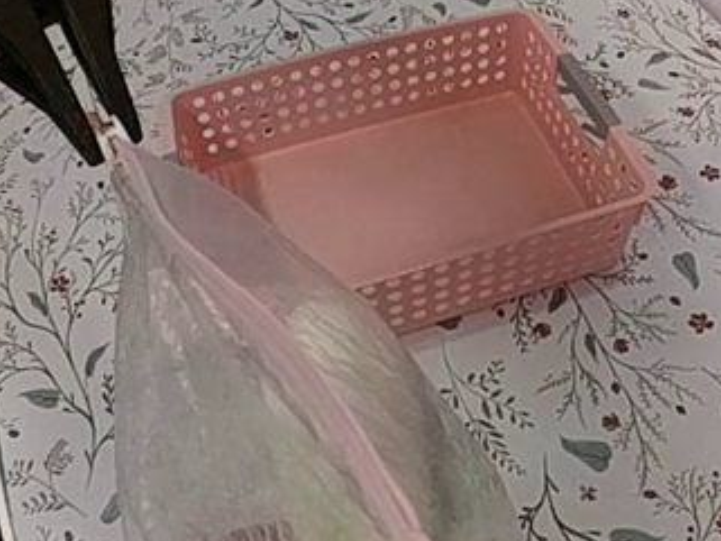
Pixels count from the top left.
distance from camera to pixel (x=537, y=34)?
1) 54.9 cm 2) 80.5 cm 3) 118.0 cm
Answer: 1)
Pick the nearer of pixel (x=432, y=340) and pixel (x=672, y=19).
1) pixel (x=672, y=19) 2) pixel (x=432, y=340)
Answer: 2)
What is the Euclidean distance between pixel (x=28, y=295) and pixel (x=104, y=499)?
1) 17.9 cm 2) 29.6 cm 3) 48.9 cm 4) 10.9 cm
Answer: 1)
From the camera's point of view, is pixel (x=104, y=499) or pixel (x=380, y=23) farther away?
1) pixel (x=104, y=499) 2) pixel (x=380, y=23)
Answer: 2)
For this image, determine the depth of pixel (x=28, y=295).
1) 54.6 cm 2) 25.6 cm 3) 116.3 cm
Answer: 1)
